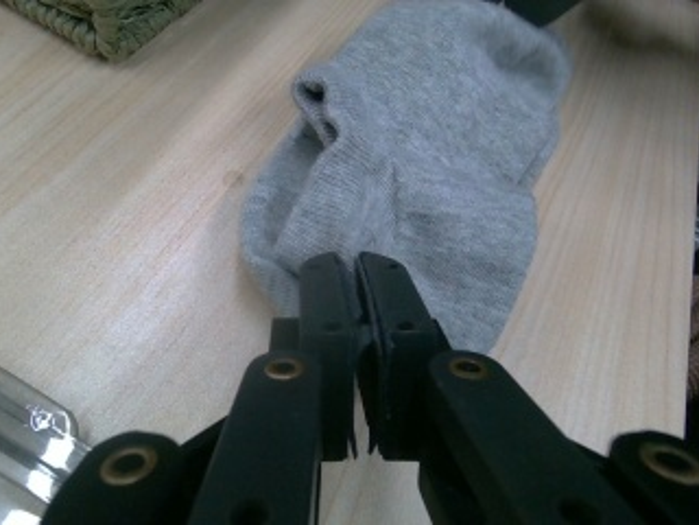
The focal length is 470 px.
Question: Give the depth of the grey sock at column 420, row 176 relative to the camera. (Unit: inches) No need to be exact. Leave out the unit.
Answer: 5

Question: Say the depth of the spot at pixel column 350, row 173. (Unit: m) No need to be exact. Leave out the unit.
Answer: 0.11

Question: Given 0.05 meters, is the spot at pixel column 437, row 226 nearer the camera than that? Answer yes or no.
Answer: No.

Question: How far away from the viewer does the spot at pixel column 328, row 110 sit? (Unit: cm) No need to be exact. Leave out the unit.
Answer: 12

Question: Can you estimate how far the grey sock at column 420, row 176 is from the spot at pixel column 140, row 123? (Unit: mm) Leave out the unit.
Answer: 82

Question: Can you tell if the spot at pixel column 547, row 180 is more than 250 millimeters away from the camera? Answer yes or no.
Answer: No.

